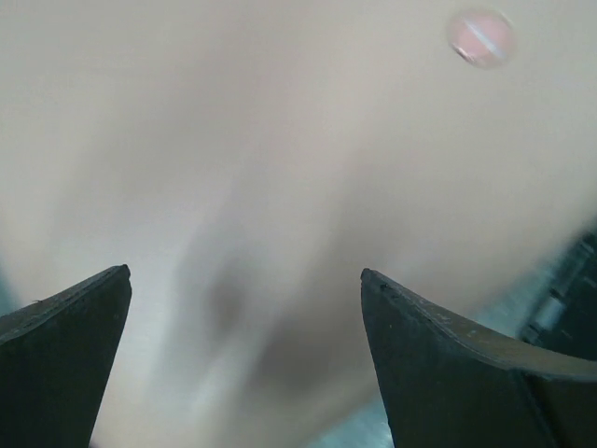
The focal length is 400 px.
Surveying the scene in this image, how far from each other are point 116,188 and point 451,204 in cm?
16.7

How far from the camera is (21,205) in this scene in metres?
0.212

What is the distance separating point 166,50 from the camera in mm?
212

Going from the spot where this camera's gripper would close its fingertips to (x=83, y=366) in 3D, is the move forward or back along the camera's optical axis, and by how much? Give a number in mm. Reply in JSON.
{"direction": "back", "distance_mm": 43}

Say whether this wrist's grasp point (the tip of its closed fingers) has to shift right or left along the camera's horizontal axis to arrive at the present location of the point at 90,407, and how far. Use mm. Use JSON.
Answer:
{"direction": "left", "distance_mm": 40}

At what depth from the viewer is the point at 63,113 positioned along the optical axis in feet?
0.698

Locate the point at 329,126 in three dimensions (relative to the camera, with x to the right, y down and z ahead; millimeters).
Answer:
(15, -48, 200)

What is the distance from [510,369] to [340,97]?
0.161 meters

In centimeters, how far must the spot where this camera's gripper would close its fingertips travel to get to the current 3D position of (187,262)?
5.9

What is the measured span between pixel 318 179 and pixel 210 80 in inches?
3.06

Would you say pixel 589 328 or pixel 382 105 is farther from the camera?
pixel 589 328

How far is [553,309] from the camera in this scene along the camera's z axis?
1.306 ft

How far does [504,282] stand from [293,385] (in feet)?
0.353

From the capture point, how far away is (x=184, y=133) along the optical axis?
0.204 m

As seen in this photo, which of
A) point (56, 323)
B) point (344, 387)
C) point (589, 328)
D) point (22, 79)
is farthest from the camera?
point (589, 328)

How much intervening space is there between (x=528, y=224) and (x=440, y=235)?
0.039m

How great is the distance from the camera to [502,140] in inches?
7.75

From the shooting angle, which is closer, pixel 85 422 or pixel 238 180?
pixel 85 422

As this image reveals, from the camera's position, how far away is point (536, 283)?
1.322 ft

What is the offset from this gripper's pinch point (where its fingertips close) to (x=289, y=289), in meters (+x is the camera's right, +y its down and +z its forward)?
(0.016, 0.013, 0.045)

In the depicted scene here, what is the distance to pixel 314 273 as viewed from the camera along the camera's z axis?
193 mm

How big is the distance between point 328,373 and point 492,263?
90 millimetres

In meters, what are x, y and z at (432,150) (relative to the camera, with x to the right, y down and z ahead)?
(0.063, -0.035, 0.197)

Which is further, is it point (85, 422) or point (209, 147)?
point (209, 147)

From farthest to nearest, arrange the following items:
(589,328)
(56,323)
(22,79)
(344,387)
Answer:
(589,328) → (22,79) → (344,387) → (56,323)

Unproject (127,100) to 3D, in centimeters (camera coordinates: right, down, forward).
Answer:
(-9.3, -6.7, 21.0)

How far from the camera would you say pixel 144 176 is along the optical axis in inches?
8.00
